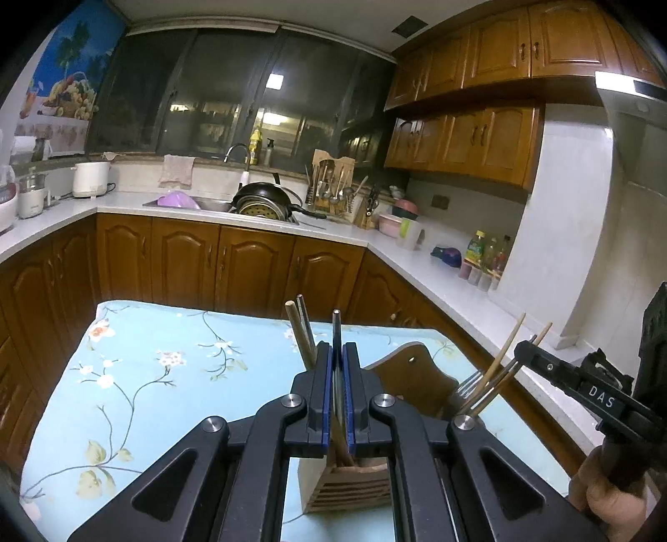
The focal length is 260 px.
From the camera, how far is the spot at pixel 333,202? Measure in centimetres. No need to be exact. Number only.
157
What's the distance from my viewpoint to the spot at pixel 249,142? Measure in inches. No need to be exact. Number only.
57
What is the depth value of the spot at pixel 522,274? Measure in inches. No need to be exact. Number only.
31
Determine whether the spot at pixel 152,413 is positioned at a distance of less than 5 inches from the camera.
no
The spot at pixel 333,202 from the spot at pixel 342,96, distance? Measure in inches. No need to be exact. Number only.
30
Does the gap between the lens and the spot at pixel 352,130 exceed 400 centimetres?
no
